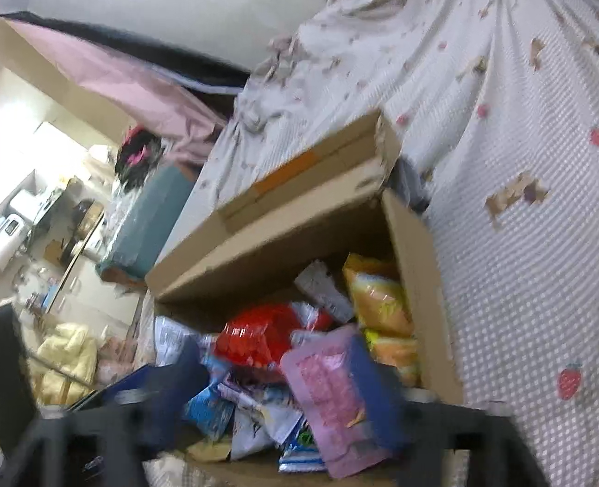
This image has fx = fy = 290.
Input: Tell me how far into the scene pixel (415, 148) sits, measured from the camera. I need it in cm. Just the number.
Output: 34.7
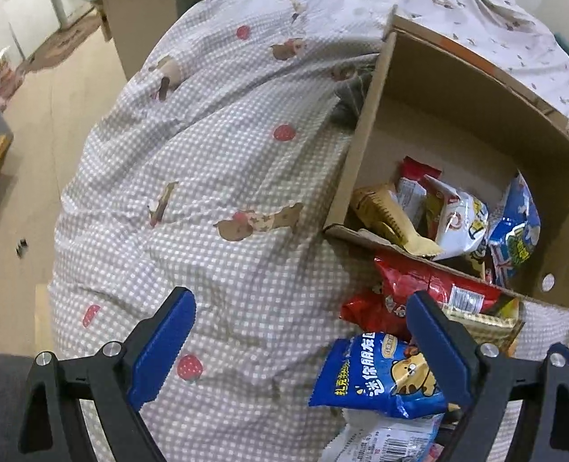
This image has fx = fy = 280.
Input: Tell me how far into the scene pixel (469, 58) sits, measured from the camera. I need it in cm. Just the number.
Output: 28.1
